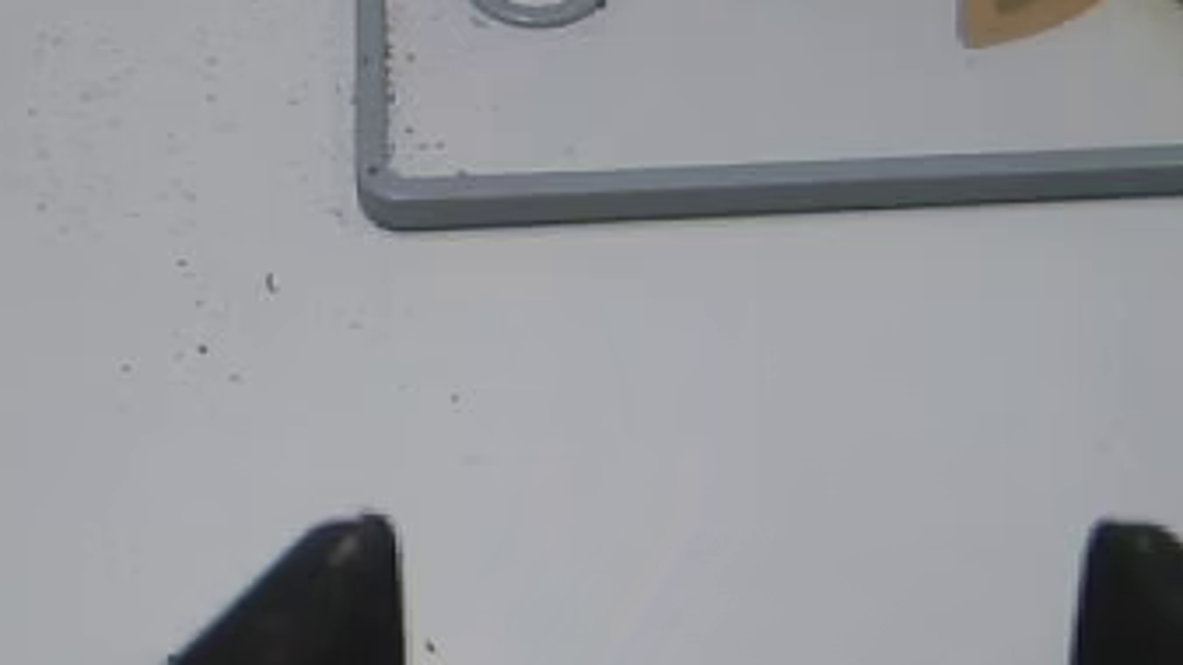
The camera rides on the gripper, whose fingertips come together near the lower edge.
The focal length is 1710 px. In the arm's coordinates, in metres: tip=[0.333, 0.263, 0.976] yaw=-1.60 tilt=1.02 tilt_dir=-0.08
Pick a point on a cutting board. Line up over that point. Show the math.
Cutting board: pixel (1051, 159)
Where the gripper would land: below the picture
Gap right in the picture ≈ 0.100 m
Gap up in the picture ≈ 0.226 m
Picture right, in the arm's axes = (cos(yaw), sin(yaw)) = (cos(-1.60), sin(-1.60)) = (-0.029, -1.000)
Picture up, in the arm's axes = (-sin(yaw), cos(yaw)) = (1.000, -0.029)
Move = gap right × picture right + gap up × picture up = 0.100 × (-0.029, -1.000) + 0.226 × (1.000, -0.029) = (0.223, -0.107) m
Goal = tip + move = (0.333, 0.263) + (0.223, -0.107) = (0.556, 0.156) m
Distance to move = √(0.223² + (-0.107)²) = 0.247 m
Lined up before the move (within 0.02 m)? 0.247 ≥ 0.02, so no
